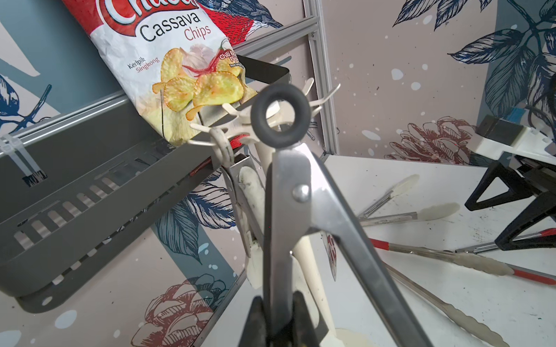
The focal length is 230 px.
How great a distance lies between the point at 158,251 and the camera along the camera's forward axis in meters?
0.425

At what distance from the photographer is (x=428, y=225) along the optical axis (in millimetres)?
538

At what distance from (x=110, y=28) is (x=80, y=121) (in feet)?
0.349

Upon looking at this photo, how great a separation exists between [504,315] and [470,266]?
8.1 cm

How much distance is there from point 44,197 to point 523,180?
2.020 feet

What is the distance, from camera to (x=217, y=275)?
0.533 m

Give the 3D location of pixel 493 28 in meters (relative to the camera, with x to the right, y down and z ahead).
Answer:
(0.489, -0.310, 0.544)

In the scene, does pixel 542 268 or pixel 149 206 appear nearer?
pixel 149 206

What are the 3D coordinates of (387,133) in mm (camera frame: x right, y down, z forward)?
(366, -127, 798)

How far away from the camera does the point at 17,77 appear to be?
0.257 metres

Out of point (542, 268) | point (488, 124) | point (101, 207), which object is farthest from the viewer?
point (542, 268)

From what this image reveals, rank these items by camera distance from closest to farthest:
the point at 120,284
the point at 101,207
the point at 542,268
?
1. the point at 101,207
2. the point at 120,284
3. the point at 542,268

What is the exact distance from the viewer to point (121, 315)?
37.5 cm

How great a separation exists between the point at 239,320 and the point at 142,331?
171 mm

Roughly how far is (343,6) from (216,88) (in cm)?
55.6

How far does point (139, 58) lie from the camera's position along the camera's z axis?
0.280m

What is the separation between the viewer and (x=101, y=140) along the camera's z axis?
276mm

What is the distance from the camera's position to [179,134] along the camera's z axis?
0.909 ft

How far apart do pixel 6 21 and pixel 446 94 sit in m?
0.864

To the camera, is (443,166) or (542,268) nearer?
(542,268)

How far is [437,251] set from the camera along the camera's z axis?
0.468m

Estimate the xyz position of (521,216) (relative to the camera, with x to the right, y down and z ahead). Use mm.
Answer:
(284, 48, 282)

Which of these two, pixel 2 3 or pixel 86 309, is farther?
pixel 86 309
